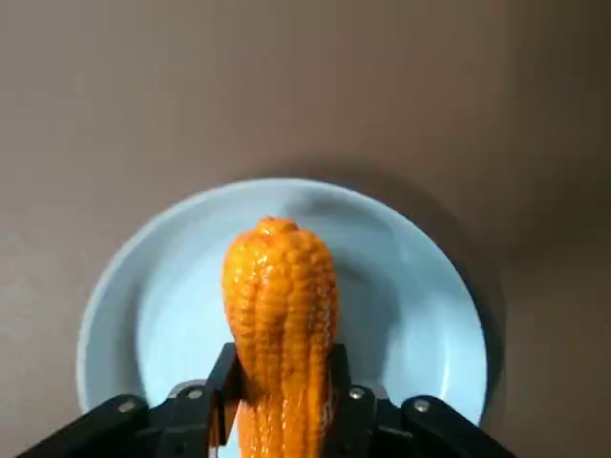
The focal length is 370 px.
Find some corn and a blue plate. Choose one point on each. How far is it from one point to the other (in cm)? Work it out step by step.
Corn: pixel (279, 274), depth ≈ 12.1 cm
Blue plate: pixel (156, 329), depth ≈ 18.4 cm
Offset across the image ≈ 7.5 cm
Depth offset = 18.4 - 12.1 = 6.3 cm
Distance = √(offset across the image² + depth offset²) = √(7.5² + 6.3²) = 9.8 cm
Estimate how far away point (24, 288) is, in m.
0.18
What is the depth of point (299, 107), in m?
0.17
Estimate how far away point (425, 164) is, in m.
0.17
